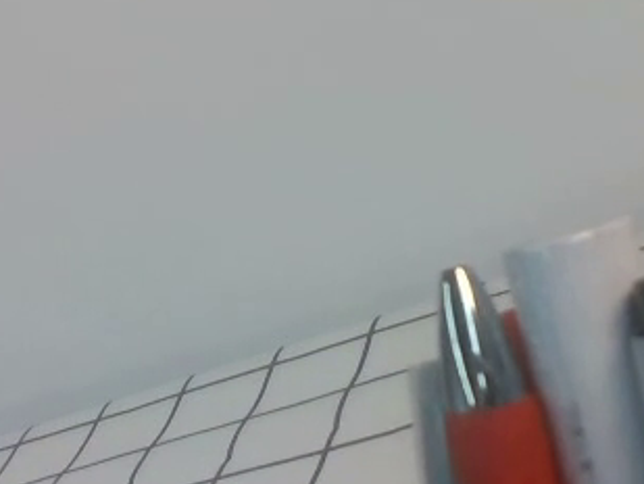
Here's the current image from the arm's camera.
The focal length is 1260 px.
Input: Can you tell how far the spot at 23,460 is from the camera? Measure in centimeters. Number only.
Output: 64.1
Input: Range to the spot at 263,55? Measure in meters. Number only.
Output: 0.532
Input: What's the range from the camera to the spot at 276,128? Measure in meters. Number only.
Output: 0.547
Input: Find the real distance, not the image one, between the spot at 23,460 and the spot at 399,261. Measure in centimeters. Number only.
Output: 22.8
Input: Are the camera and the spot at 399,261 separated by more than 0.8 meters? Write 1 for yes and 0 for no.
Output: 0
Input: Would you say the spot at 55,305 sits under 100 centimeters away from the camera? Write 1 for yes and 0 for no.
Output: 1
